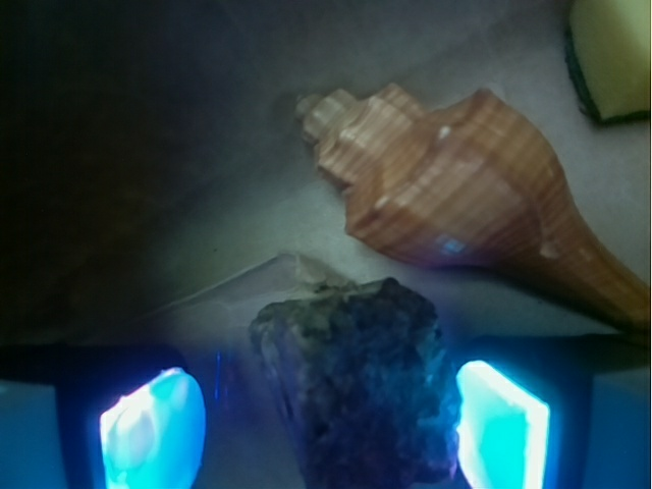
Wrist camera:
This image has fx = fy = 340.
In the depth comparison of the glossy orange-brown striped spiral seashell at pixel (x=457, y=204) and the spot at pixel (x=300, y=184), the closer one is the glossy orange-brown striped spiral seashell at pixel (x=457, y=204).
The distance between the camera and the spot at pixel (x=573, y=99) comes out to 0.07 m.
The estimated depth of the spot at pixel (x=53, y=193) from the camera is 0.06 m.
